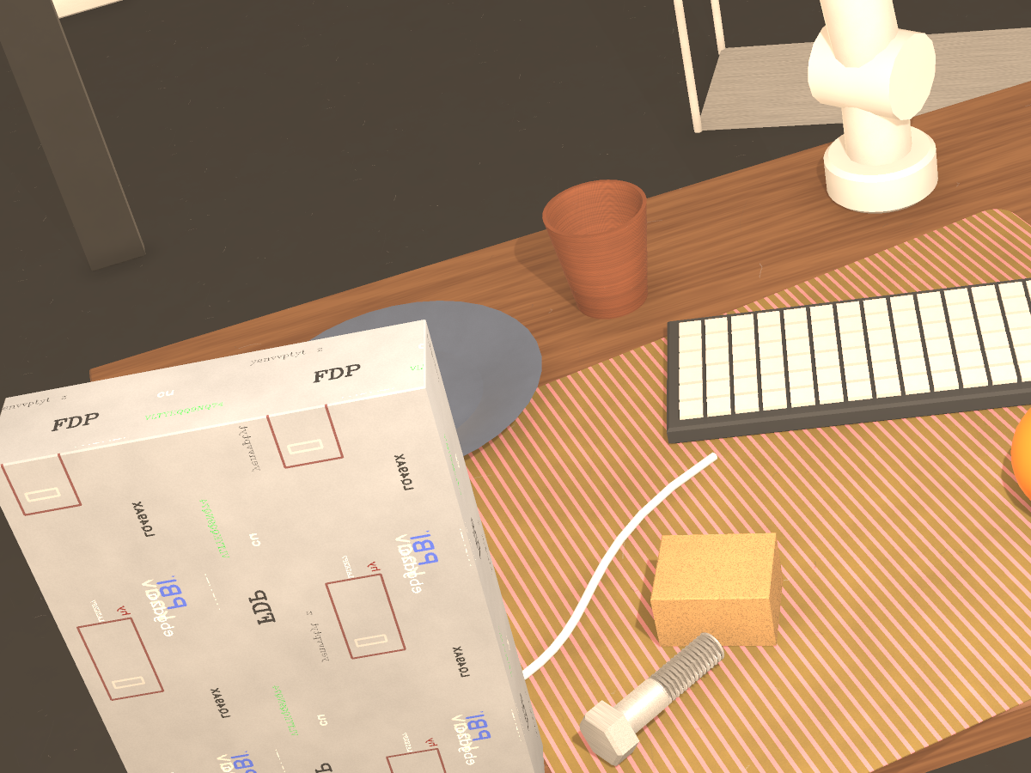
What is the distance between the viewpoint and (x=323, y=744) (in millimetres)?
973

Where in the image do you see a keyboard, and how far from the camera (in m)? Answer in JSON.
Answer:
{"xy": [850, 362], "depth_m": 1.264}

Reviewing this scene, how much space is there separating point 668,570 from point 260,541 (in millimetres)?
303

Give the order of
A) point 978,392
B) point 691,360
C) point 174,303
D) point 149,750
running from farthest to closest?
point 174,303, point 691,360, point 978,392, point 149,750

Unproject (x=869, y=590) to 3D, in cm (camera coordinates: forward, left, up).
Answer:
(110.9, -21.4, -12.3)

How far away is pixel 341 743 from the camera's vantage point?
0.973m

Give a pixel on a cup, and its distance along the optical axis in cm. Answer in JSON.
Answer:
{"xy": [603, 257], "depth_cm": 135.1}

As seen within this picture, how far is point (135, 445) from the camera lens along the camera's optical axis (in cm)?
85.1

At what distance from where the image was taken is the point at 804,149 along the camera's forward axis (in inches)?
108.80

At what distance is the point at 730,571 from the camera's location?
42.81 inches

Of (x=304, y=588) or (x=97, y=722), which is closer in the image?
(x=304, y=588)

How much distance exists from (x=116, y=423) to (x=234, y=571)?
0.313ft

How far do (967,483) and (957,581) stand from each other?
0.297 ft

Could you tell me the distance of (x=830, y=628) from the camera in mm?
1091

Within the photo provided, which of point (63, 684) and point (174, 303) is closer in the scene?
point (63, 684)

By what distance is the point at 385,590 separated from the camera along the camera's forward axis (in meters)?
0.910

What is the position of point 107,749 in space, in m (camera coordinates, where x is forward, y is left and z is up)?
(2.032, 0.451, -0.402)

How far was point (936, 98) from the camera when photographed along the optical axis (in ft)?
9.150

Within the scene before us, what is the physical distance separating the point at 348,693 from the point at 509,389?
16.29 inches
